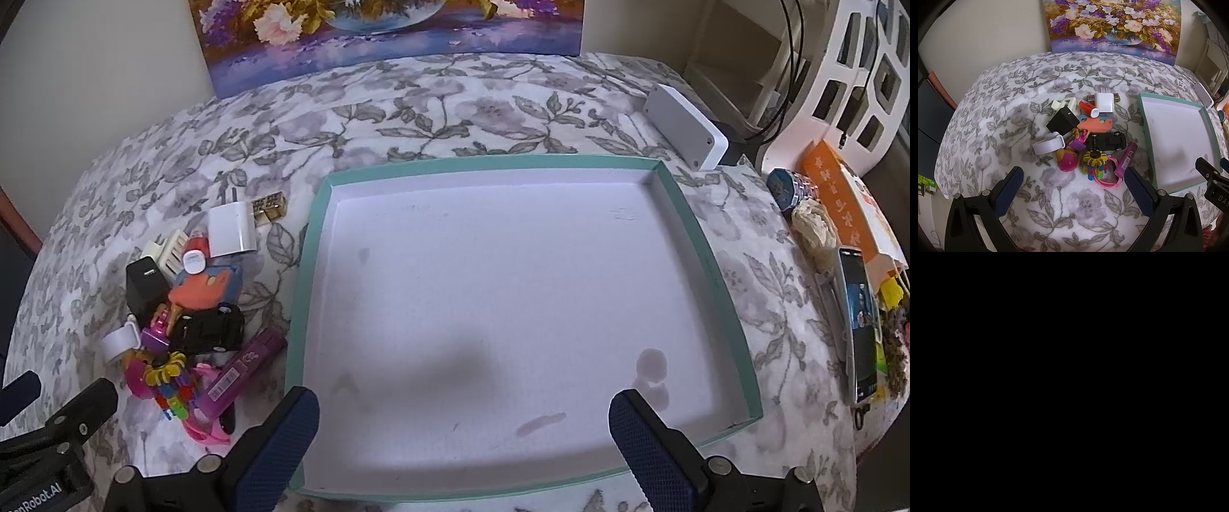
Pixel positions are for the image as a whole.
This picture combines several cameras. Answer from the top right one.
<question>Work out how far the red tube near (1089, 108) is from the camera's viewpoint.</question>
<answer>Approx. 229 mm</answer>
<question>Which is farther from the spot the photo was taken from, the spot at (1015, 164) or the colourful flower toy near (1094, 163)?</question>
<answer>The spot at (1015, 164)</answer>
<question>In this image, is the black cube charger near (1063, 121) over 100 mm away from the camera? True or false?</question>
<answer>True</answer>
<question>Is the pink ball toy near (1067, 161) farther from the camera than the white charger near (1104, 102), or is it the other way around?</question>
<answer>The white charger</answer>
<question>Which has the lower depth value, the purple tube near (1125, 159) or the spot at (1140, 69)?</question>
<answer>The purple tube near (1125, 159)</answer>
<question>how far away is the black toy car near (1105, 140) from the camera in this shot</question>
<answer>Approx. 212 mm</answer>
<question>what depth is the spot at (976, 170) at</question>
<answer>Approx. 231 mm</answer>
